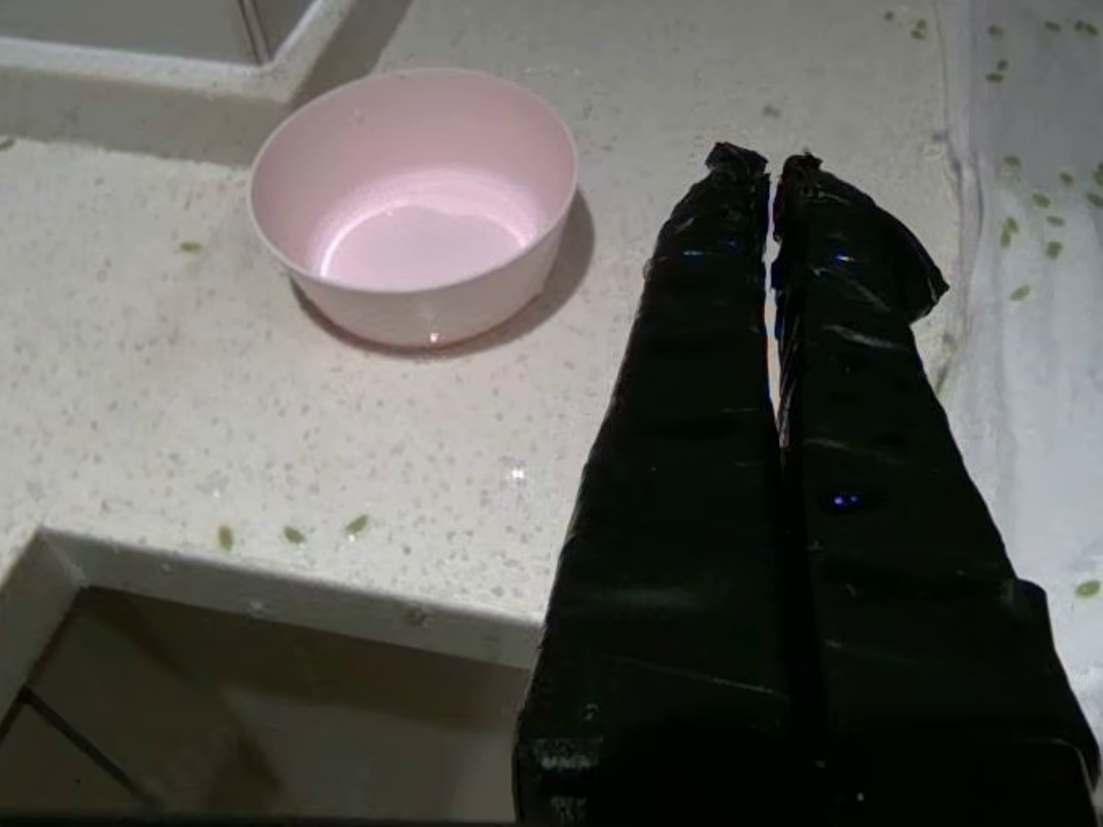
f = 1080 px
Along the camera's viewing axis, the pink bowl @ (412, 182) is 43.9 centimetres out.
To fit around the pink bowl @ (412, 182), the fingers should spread 11.5 centimetres.
